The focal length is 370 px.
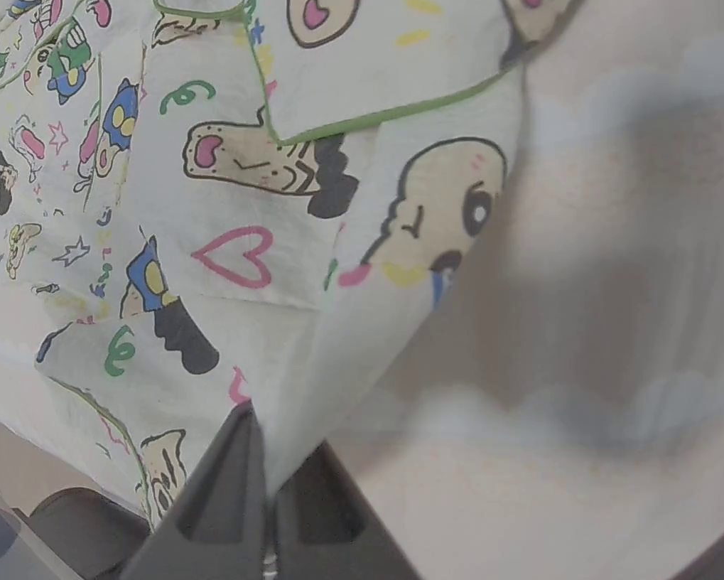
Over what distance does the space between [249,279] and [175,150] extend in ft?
0.17

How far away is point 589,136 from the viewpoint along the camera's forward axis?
8.0 centimetres

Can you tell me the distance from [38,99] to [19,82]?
4.9 centimetres

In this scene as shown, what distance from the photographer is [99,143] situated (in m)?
0.14

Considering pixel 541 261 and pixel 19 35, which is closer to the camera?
pixel 541 261

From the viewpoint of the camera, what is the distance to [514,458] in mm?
98

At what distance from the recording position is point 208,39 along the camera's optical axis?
0.340 feet

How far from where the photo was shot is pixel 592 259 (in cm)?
8.4

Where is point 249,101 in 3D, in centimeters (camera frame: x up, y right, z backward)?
(5.8, -3.3, -10.1)

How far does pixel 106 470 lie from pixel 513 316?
222 millimetres

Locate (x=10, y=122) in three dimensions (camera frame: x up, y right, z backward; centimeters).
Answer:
(11.8, -26.3, -17.5)

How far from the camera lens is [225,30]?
0.342 feet

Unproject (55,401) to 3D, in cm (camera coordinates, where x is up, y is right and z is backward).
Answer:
(-8.2, -18.4, -18.0)

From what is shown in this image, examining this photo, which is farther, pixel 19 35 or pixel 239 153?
pixel 19 35

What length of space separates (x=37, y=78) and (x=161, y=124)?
17.1cm

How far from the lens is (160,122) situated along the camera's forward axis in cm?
10.5

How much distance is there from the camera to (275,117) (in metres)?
0.09

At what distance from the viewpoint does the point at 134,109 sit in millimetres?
121

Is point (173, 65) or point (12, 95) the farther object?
point (12, 95)

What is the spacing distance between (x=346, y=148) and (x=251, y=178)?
0.098ft
